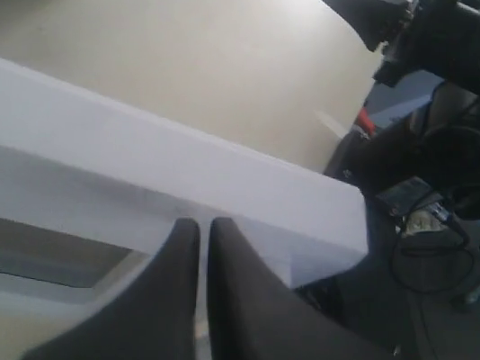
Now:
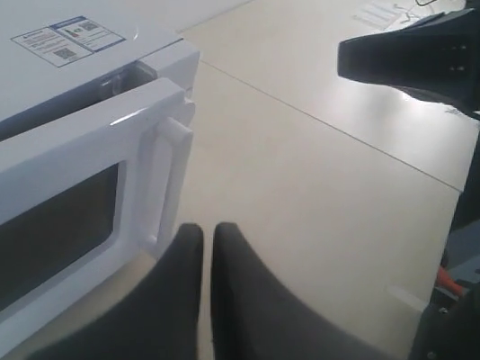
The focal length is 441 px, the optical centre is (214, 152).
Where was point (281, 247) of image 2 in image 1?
[215, 52]
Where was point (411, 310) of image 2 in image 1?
[331, 133]
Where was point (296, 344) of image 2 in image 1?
on the gripper
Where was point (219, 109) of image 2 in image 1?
out of view
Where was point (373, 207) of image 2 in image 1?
[314, 33]
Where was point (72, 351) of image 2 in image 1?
on the gripper
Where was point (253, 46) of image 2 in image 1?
out of view
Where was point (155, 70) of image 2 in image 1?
out of view
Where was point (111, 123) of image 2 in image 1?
out of view
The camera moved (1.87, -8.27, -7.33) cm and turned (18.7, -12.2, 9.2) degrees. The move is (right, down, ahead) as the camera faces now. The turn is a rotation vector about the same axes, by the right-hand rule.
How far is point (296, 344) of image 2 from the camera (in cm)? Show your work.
Match in image 1: it moves with the camera, so can't triangulate
Depth by eye ≈ 6.1 cm
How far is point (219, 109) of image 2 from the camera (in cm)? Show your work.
Match in image 1: out of view, so can't triangulate
Depth by eye ≈ 85.0 cm
